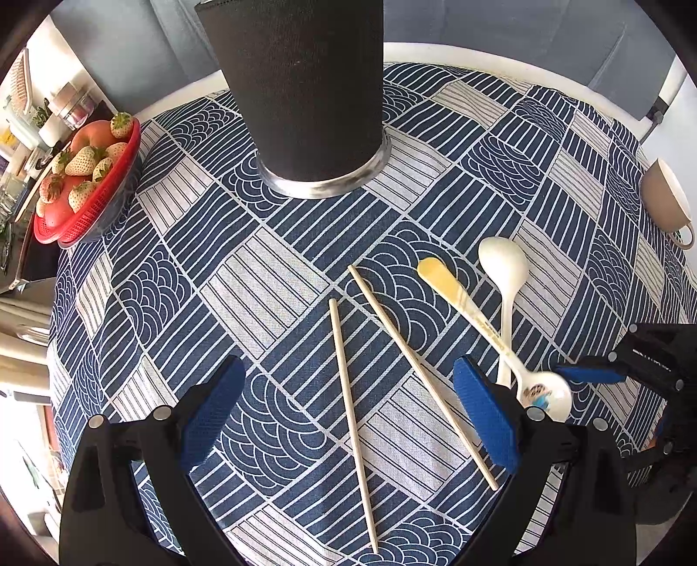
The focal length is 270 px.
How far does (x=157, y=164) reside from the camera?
229 mm

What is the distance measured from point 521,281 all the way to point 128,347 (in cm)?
32.0

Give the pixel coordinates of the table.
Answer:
(436, 50)

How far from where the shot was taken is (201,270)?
0.620 ft

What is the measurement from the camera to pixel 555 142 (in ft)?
0.683

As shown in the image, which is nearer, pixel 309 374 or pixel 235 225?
pixel 309 374

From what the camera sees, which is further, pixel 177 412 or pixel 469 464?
pixel 469 464

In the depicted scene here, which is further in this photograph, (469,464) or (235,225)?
(235,225)

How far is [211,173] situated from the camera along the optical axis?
218mm

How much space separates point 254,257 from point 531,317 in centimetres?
20.9

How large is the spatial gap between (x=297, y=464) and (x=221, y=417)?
9.3 centimetres

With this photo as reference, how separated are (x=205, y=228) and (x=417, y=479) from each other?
247mm

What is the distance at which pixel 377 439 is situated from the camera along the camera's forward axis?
0.147 metres

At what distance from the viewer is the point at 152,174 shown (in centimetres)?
22.4

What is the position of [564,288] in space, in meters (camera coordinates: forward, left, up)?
(0.164, -0.174, -0.004)

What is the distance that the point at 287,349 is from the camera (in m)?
0.168

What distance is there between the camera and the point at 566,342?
152 millimetres

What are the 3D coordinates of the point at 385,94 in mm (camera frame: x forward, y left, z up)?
(239, -42, 207)
